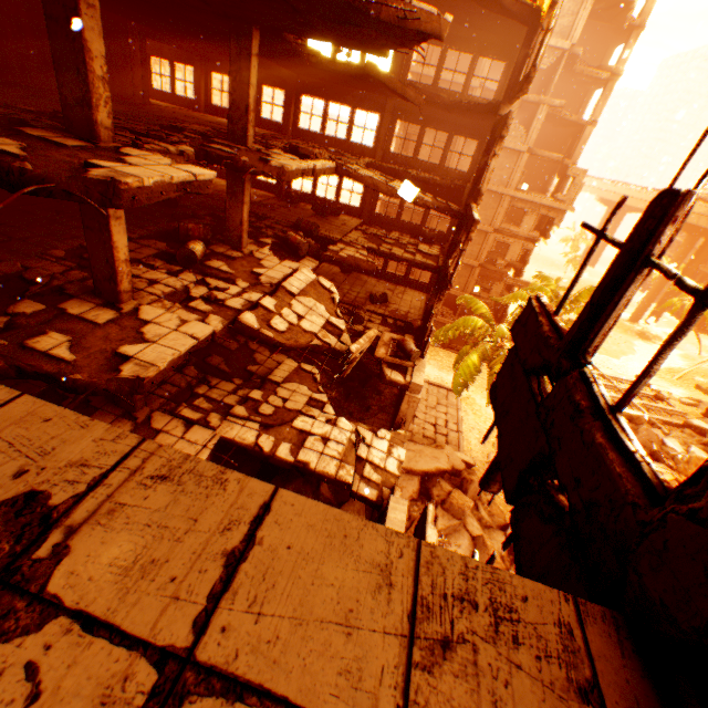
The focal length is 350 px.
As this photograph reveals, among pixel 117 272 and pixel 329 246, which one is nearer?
pixel 117 272

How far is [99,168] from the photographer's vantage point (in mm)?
4469

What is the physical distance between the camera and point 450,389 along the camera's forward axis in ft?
98.0

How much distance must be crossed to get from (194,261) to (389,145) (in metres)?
13.2

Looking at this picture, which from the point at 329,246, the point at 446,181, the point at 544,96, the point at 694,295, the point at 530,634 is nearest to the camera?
the point at 530,634

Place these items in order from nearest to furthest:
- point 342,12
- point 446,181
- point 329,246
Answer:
point 342,12
point 329,246
point 446,181

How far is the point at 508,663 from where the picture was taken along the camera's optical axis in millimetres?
1026

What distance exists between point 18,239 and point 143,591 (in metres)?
11.8

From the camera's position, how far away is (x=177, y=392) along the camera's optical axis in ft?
33.0

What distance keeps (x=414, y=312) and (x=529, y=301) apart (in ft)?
48.3

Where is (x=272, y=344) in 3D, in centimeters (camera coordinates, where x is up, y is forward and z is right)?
(22, 838, -192)

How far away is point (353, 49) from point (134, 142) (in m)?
5.58

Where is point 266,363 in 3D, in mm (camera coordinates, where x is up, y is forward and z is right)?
(-344, 12938, -3214)

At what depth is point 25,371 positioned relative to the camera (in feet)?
18.3

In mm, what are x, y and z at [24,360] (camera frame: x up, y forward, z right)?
(-97, 5637, -5240)

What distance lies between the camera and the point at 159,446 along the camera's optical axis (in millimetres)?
1373

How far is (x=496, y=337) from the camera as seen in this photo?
1812cm

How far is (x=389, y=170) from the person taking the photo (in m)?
16.4

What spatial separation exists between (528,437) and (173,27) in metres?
16.8

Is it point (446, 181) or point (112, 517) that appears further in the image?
point (446, 181)

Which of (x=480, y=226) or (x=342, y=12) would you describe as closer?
(x=342, y=12)

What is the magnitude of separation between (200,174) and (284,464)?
669 centimetres

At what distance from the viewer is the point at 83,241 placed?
9.69 m
